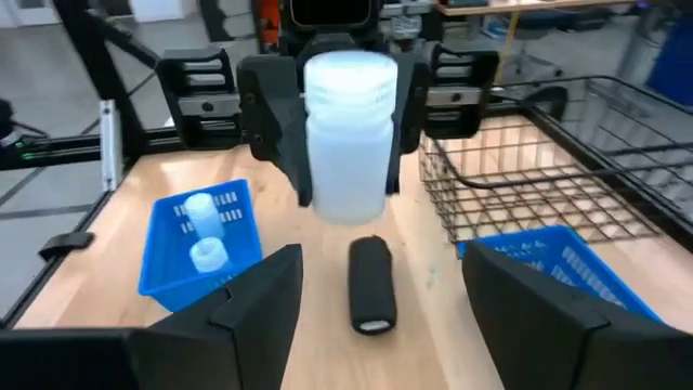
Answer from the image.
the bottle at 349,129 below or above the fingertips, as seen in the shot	above
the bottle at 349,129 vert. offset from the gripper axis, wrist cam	up by 3.6 cm
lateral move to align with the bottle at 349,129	left by 1.0 cm
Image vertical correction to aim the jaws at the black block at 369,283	down
